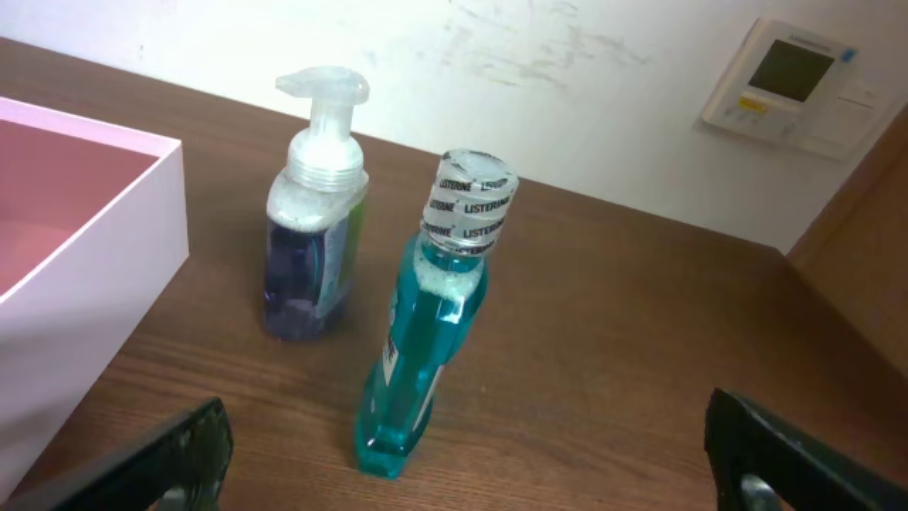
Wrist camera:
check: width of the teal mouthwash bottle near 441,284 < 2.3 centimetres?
no
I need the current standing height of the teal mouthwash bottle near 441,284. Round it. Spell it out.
eighteen centimetres
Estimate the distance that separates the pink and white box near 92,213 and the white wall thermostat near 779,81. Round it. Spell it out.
seventy-two centimetres
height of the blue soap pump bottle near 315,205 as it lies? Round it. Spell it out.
seventeen centimetres
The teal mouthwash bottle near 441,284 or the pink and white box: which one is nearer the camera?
the teal mouthwash bottle
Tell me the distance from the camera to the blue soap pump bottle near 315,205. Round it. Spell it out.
twenty-six centimetres
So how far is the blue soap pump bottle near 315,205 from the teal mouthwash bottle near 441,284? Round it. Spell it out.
eleven centimetres
